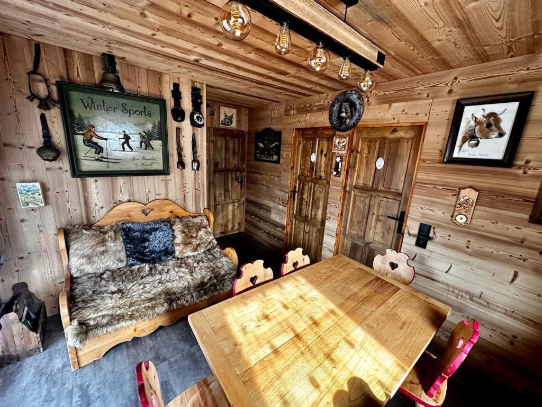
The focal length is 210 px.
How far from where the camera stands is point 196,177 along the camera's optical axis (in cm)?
281

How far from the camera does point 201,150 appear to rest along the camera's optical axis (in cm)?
277

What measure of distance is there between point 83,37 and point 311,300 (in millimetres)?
2500

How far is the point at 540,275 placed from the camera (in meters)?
1.50

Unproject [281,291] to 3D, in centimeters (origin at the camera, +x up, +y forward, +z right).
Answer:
(-60, 146, 7)

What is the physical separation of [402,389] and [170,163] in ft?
9.21

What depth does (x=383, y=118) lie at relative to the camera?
7.29 ft

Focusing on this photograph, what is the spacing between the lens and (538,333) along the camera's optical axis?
5.04 feet

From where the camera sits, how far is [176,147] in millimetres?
2564

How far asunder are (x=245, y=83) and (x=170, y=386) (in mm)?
2884

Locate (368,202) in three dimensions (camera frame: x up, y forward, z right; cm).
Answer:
(1, 249, 113)

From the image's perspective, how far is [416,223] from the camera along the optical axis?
6.73 ft

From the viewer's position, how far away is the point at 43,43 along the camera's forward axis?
1.75m

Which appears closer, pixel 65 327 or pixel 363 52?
pixel 363 52

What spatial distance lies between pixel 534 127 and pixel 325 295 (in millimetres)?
1817

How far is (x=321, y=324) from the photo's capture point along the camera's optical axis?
47.3 inches

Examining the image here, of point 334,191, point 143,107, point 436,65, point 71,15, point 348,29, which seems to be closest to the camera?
point 348,29

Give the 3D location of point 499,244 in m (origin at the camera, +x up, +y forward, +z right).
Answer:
(-0.31, 1.64, 1.75)

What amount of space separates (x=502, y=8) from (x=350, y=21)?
0.70 meters

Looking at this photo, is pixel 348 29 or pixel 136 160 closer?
pixel 348 29

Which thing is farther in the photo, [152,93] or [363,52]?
[152,93]

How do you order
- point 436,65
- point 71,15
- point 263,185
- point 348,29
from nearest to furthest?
point 348,29
point 71,15
point 436,65
point 263,185

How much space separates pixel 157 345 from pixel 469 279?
2703 millimetres
